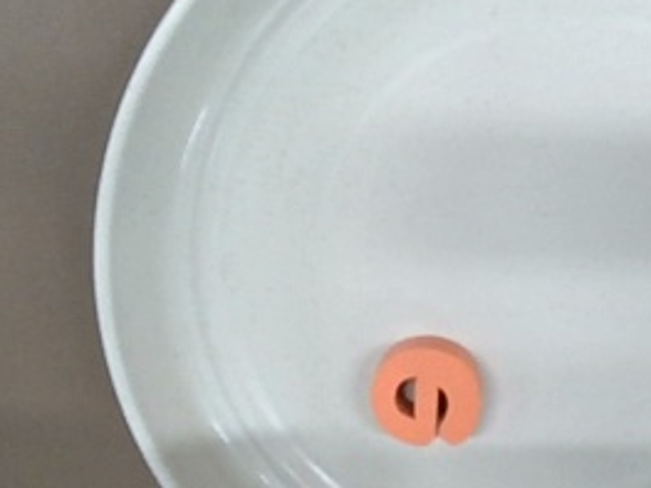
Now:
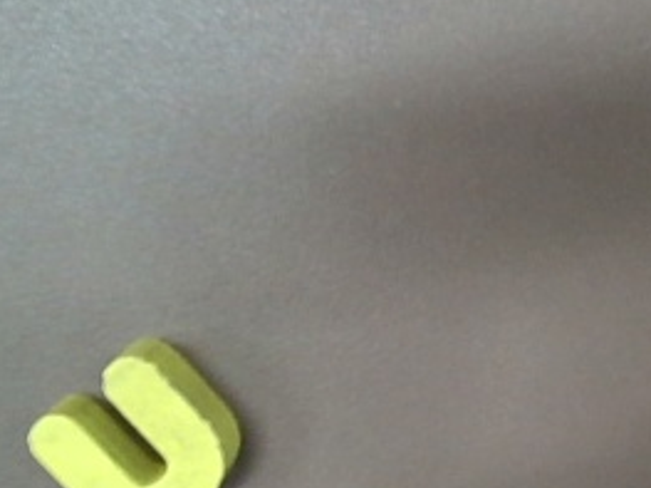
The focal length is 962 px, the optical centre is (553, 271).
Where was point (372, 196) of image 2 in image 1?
out of view
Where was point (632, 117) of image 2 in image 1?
out of view
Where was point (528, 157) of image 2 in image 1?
out of view
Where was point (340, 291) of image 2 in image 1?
out of view
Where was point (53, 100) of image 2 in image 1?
out of view
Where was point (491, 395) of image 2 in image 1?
out of view
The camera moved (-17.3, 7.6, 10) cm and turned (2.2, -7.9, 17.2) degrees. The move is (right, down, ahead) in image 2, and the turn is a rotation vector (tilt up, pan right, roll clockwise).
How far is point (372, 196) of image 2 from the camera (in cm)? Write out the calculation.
Same point in image 1: out of view, so can't triangulate
Estimated depth ≈ 13.5 cm
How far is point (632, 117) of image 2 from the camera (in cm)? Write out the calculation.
Same point in image 1: out of view, so can't triangulate
Estimated depth ≈ 13.4 cm
